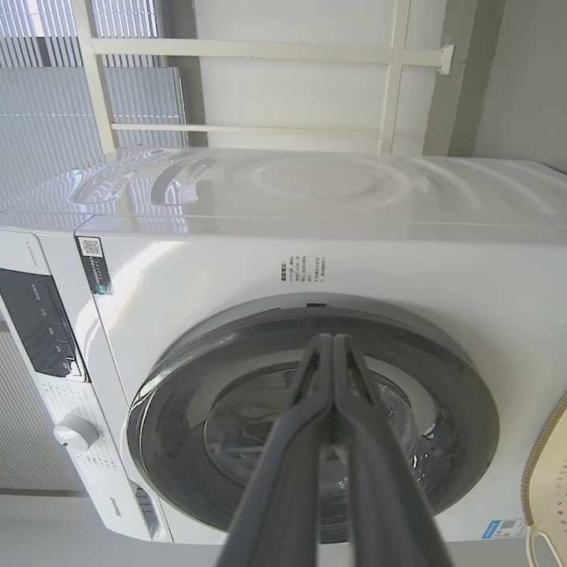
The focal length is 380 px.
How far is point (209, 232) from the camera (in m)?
0.378
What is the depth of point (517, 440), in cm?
53.3
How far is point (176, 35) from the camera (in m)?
0.978
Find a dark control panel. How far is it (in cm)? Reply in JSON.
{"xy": [38, 319], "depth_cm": 42.1}
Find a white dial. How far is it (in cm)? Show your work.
Location: (76, 431)
Edges: (62, 419), (89, 446)
Size in pixels = sqrt((89 - 62)**2 + (446 - 419)**2) = 38 px
True size ~ 5.2 cm
Depth = focal length * true size / size in pixels = 380 * 5.2 / 38 = 52.0 cm
